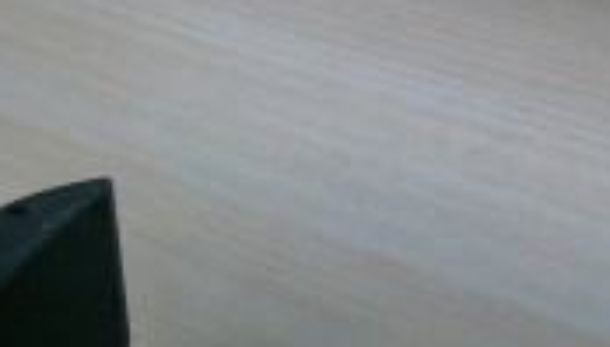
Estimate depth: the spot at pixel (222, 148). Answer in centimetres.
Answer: 13.6 cm
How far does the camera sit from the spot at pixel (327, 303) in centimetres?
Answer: 11.7 cm
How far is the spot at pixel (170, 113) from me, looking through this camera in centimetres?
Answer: 14.2 cm
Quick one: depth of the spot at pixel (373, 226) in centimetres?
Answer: 12.2 cm
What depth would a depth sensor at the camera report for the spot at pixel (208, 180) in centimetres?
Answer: 13.3 cm
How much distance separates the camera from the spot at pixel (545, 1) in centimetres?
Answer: 14.0 cm
